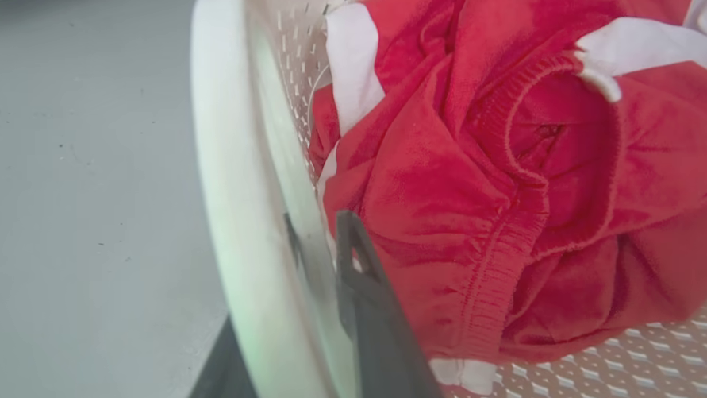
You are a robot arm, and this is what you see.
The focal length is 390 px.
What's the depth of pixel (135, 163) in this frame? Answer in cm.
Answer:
24.5 centimeters
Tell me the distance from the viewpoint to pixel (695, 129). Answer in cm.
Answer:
18.6 centimeters
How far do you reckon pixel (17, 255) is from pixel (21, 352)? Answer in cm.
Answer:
6.3 centimeters
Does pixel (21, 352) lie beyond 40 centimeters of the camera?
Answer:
No
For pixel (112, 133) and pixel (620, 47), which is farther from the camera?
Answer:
Pixel (112, 133)
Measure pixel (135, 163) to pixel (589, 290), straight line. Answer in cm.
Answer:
27.2 centimeters
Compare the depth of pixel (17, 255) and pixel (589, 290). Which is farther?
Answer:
Pixel (17, 255)
